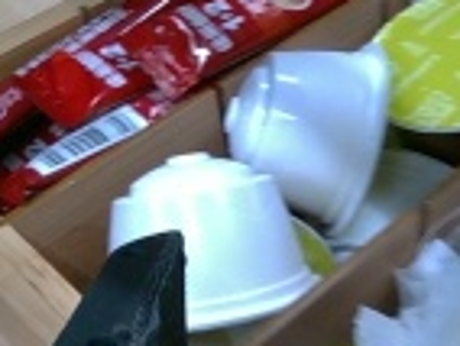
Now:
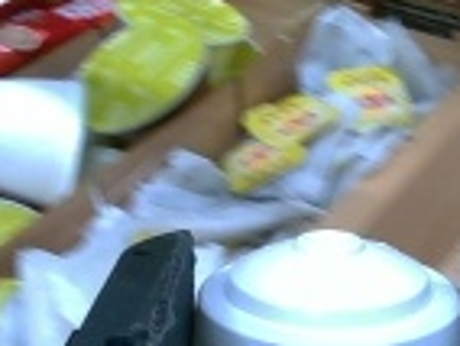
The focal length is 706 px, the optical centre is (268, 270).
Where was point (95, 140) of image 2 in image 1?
[395, 138]
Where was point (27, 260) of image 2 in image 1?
[362, 329]
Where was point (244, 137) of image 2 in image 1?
out of view
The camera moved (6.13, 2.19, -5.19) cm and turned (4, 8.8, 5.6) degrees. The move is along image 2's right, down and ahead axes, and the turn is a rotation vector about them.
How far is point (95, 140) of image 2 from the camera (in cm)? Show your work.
Same point in image 1: (395, 138)
Lens distortion: small
With the camera's turn undone = (395, 138) rotated by (-4, -8.8, -5.6) degrees = (274, 184)
Parallax in x = 274 - 95 = 179 px
Pixels from centre = 274 - 268 = 6 px
Depth = (focal length * move right - pixels from centre * move ahead) / parallax = (706 * 6.13 - 6 * (-5.19)) / 179 = (4327.78 - (-31.14)) / 179 = 4358.92 / 179 = 24.4 cm
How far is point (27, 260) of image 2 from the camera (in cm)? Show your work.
Same point in image 1: (362, 329)
Lens distortion: small
With the camera's turn undone = (362, 329) rotated by (-4, -8.8, -5.6) degrees = (261, 374)
Parallax in x = 261 - 27 = 234 px
Pixels from centre = 261 - 268 = -7 px
Depth = (focal length * move right - pixels from centre * move ahead) / parallax = (706 * 6.13 - (-7) * (-5.19)) / 234 = (4327.78 - 36.33) / 234 = 4291.45 / 234 = 18.3 cm
